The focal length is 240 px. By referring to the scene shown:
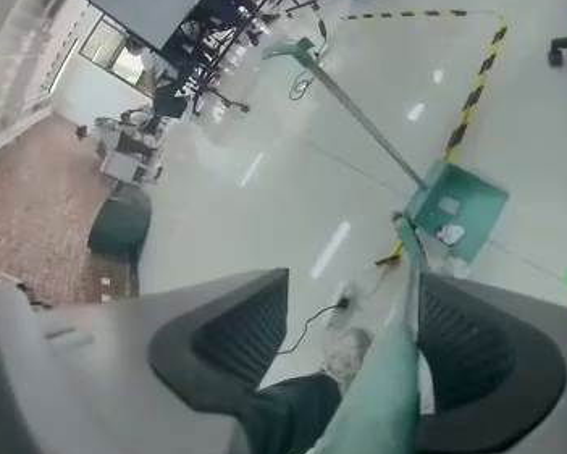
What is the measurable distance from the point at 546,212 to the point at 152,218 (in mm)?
3761

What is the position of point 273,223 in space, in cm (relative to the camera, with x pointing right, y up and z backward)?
(-5.1, 1.6, -131.7)

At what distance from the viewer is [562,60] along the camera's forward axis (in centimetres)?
32.6

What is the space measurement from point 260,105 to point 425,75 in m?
1.373

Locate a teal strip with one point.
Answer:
[375, 430]

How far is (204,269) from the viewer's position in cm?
178.7

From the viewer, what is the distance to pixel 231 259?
5.069 feet

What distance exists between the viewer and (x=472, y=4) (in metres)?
0.605

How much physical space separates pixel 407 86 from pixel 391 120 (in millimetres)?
189

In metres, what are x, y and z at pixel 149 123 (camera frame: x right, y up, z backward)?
(-2.927, 1.968, -4.800)

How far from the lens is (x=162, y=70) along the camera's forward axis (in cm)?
267.4

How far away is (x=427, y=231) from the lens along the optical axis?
702 mm

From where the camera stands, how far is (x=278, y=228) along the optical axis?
1281 mm

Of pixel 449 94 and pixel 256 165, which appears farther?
pixel 256 165

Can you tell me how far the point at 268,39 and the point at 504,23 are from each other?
8.086 feet

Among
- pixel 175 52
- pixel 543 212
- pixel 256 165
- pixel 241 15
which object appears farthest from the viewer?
pixel 175 52

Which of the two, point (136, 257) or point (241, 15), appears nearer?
point (241, 15)

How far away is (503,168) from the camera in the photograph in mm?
533
